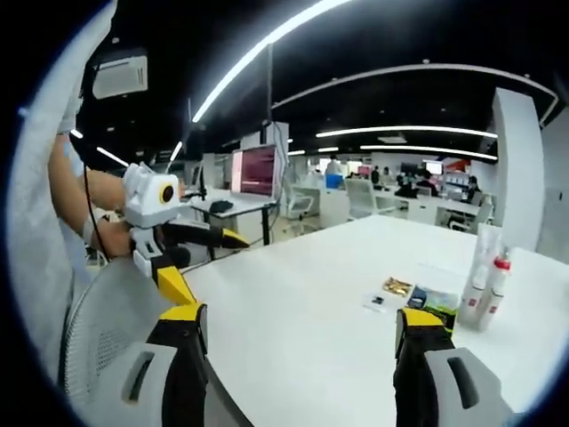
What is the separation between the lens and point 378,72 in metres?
1.865

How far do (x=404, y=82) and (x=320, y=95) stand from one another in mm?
1707

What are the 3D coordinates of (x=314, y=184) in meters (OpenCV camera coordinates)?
(0.332, -0.706, 3.393)

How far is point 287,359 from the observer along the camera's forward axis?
0.700 ft

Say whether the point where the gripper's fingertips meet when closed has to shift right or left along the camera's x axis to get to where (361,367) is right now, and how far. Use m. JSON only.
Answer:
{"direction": "right", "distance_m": 0.077}

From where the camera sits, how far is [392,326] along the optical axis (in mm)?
260

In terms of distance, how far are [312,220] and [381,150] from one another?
12.084ft

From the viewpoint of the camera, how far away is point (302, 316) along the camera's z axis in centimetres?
30.8

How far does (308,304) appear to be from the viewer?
34.3cm

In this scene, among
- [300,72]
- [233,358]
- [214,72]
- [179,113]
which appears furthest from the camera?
[179,113]

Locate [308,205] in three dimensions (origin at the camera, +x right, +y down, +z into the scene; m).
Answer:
(0.205, -0.275, 3.011)

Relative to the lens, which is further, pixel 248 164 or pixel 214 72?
pixel 214 72

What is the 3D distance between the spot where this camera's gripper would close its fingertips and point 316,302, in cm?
24.5

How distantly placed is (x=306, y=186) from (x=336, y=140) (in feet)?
9.026

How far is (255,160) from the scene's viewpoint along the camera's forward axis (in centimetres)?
78.7

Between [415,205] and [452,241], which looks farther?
[415,205]

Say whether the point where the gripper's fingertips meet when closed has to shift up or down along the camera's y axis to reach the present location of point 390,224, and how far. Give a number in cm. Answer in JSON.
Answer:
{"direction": "up", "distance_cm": 4.7}

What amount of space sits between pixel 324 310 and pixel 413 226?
835 mm

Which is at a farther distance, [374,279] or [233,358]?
[374,279]

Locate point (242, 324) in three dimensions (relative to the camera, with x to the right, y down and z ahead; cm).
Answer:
(-9.3, 17.4, 28.2)

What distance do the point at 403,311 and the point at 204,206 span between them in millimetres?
777

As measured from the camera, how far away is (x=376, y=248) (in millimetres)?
607

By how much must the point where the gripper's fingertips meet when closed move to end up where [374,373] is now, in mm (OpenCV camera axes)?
(94, 145, 48)

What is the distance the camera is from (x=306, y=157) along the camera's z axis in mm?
5259

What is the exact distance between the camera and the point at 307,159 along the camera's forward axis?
5255 millimetres

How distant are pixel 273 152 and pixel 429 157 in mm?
5752

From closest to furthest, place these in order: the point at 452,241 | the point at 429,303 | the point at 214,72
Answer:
the point at 429,303, the point at 452,241, the point at 214,72
